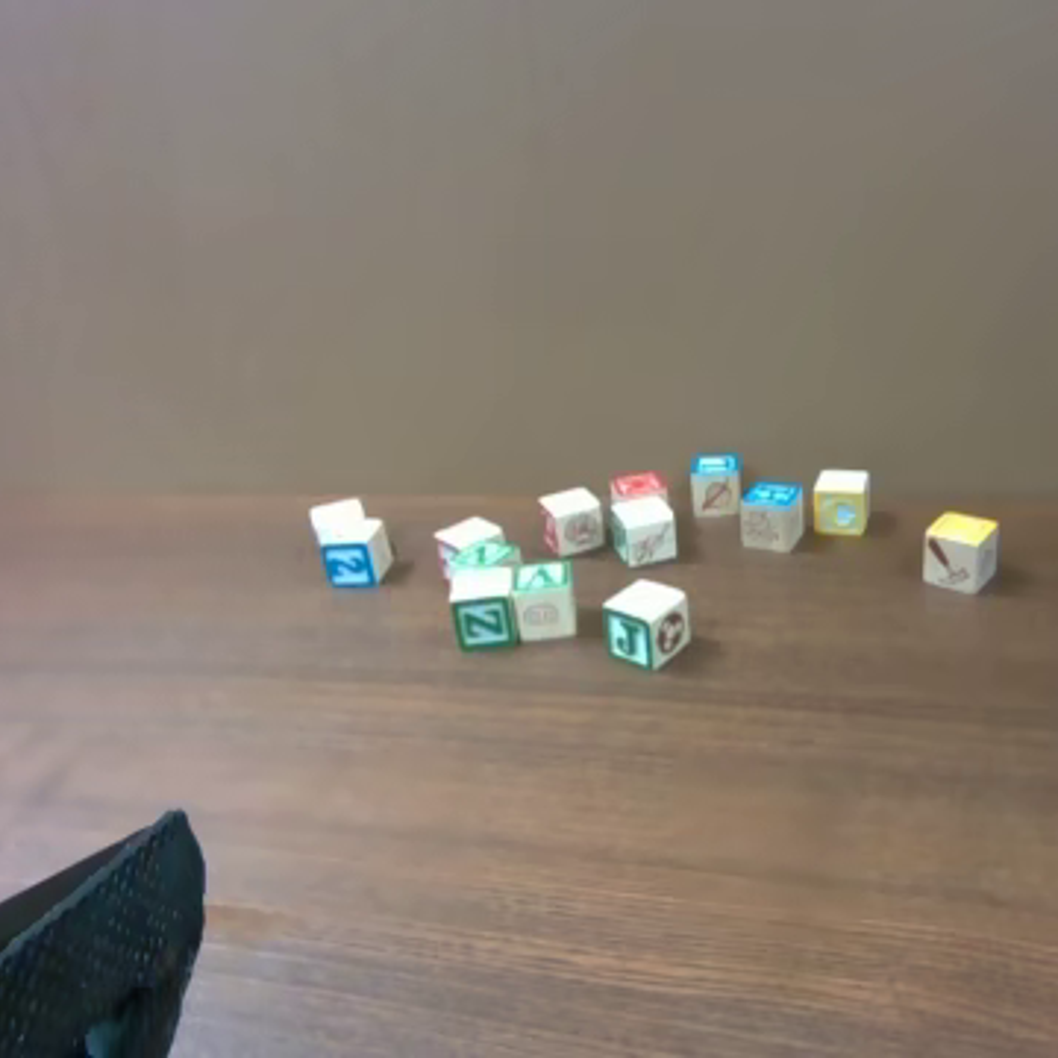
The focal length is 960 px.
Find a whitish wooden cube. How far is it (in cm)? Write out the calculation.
Position in the image: (645, 615)
Endpoints: (603, 624), (689, 624)
Span in pixels = 689 - 603 = 86 px
Physical span ≈ 4.2 cm
Depth = focal length * physical span / span in pixels = 960 * 4.2 / 86 = 46.9 cm
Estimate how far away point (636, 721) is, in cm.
42.7
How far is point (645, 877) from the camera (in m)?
0.343
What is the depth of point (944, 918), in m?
0.316
